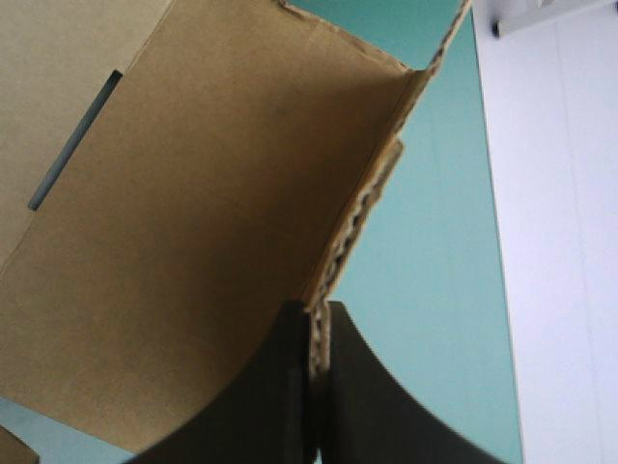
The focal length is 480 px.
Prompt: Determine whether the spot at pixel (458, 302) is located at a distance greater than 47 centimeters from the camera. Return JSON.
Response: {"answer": false}

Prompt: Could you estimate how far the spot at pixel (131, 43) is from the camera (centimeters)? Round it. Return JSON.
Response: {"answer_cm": 19}

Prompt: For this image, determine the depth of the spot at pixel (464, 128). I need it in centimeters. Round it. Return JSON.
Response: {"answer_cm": 32}

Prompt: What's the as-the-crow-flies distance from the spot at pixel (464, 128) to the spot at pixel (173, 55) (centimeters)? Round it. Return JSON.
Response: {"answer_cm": 20}

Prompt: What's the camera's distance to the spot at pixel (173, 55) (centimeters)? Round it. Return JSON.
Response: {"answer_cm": 19}

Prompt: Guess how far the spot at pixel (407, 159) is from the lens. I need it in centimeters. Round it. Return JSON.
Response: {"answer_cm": 29}

